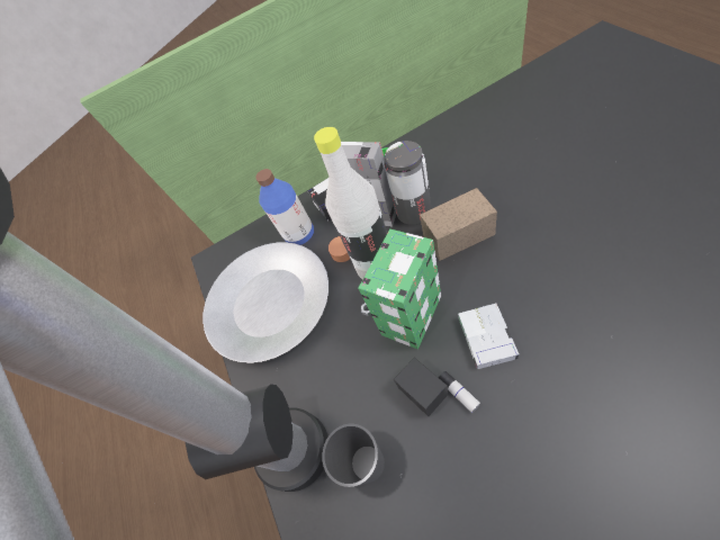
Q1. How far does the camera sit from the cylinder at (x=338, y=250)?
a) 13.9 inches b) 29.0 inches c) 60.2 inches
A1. b)

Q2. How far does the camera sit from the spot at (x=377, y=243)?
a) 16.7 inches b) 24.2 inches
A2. b)

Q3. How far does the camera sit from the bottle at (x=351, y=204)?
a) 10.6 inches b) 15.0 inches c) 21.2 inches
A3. c)

